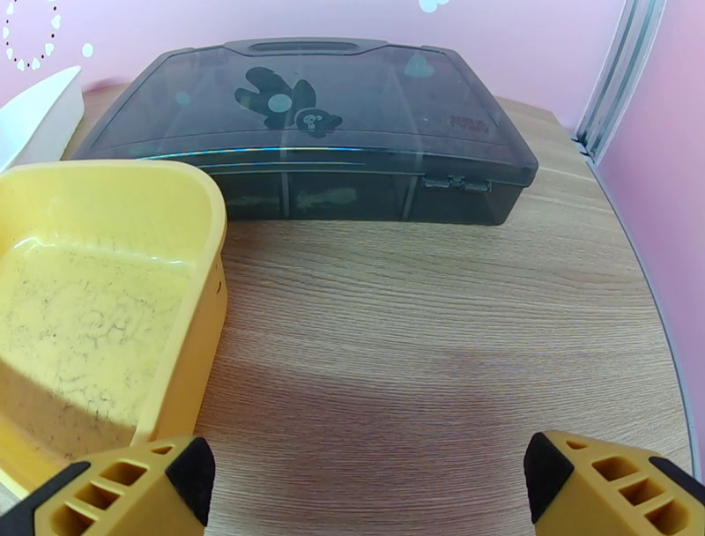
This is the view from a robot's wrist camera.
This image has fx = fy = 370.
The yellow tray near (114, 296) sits 17.3 centimeters from the gripper's fingertips.
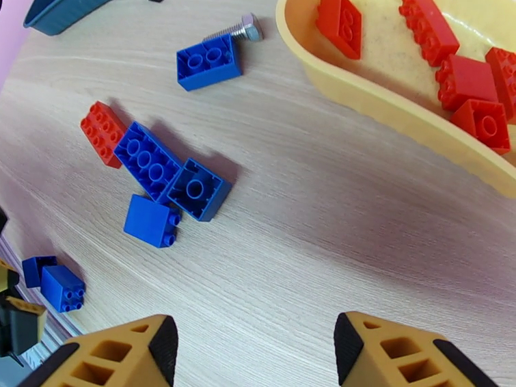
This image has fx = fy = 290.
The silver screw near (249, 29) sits 20.4 centimeters from the gripper's fingertips.
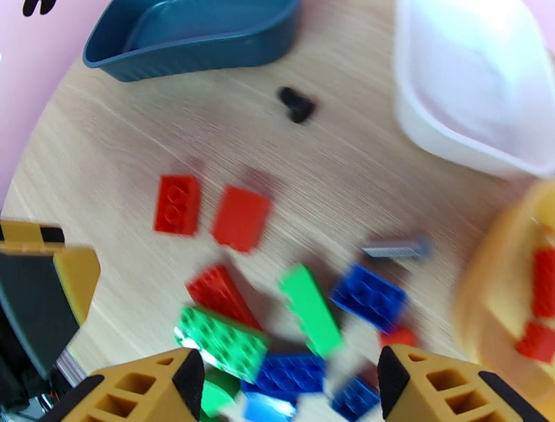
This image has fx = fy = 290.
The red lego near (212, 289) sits 13.4 centimeters from the gripper's fingertips.
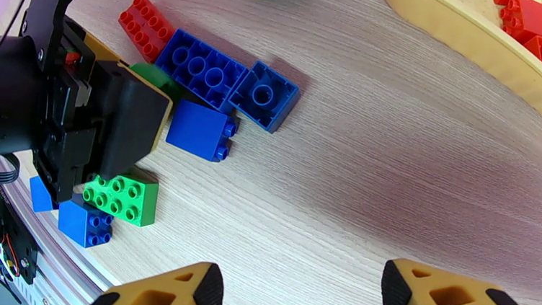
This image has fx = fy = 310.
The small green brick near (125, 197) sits 15.5 centimeters from the gripper's fingertips.
